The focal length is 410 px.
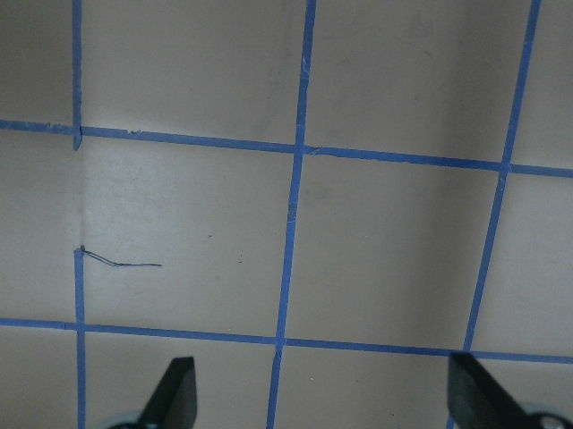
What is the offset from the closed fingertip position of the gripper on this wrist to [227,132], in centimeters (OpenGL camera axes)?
(-8.3, 14.9, -30.4)

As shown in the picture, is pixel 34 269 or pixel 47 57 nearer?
pixel 47 57

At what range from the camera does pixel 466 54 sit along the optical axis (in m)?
0.452

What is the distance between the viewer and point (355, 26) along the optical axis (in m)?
0.443

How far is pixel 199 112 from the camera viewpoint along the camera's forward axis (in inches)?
18.02

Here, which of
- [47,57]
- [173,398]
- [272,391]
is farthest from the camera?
[272,391]

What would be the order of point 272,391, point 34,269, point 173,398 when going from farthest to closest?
point 272,391 → point 34,269 → point 173,398

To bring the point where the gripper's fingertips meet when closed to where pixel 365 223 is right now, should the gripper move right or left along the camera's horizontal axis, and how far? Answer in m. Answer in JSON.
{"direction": "right", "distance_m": 0.077}

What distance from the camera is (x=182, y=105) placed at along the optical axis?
456 mm

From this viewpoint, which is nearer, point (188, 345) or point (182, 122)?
point (182, 122)

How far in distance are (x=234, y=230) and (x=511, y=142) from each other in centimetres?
33.7

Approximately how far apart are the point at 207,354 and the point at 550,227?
45.0 cm

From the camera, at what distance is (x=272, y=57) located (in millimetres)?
447

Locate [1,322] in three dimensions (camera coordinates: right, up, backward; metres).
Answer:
(-0.357, -0.136, -0.506)

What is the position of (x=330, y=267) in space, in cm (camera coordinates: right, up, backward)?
(4.7, -6.8, -50.3)

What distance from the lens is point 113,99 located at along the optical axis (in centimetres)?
45.2

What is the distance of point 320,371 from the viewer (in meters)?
0.533

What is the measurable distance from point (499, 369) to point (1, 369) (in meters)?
0.640

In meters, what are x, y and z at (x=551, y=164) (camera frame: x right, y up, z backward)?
(0.304, 0.056, -0.482)

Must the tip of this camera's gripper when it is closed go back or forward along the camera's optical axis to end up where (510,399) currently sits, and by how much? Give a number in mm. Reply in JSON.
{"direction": "back", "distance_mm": 46}

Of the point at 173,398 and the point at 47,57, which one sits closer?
the point at 173,398

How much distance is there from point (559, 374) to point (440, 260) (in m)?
0.236

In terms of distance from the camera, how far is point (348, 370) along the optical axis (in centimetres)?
53.4

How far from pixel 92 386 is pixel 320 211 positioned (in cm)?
36.9

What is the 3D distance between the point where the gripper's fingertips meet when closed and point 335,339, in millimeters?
381

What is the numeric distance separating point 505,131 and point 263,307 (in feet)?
1.152

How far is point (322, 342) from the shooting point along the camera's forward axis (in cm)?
52.5
